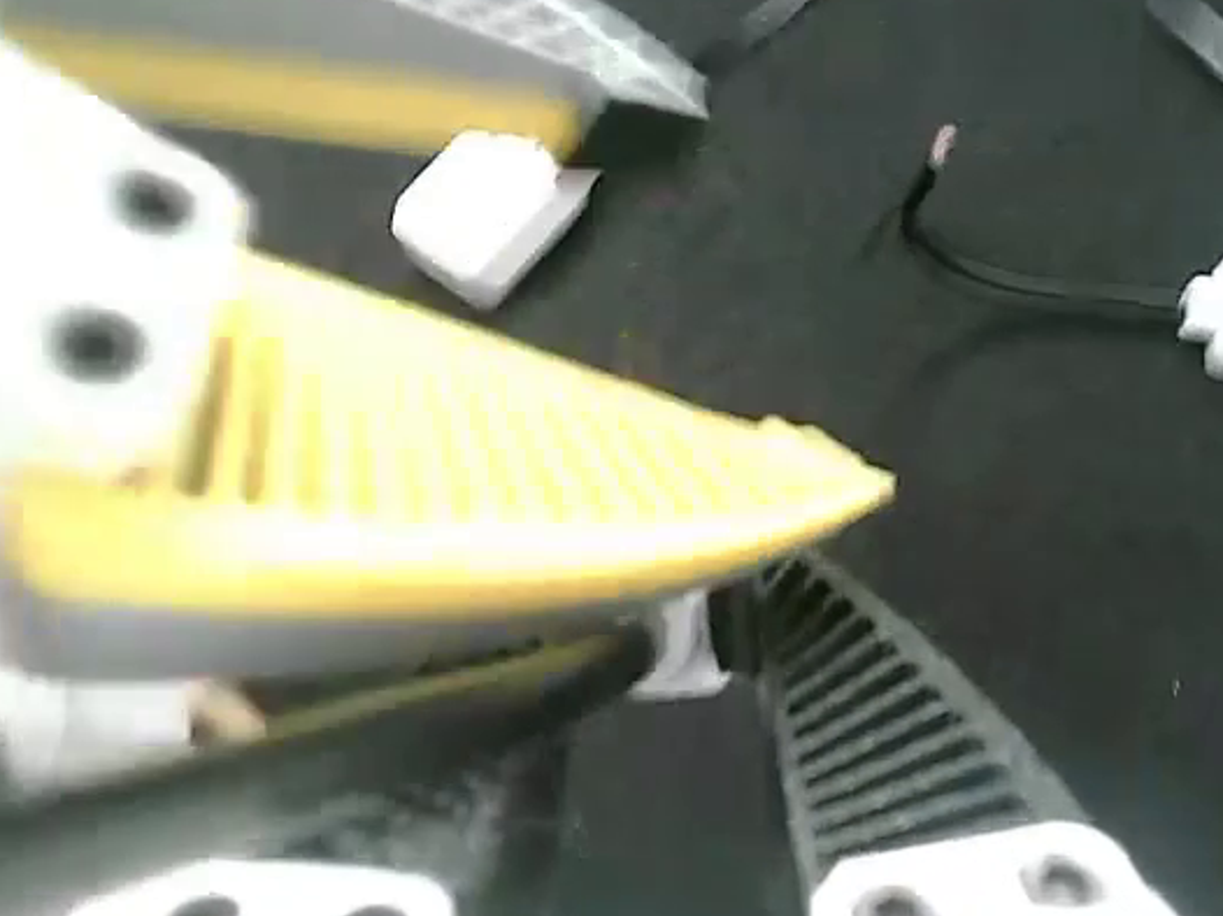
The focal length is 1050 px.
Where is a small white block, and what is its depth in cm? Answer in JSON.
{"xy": [487, 215], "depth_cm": 25.4}
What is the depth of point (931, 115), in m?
0.29
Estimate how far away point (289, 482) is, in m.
0.06
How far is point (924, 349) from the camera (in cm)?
26.2
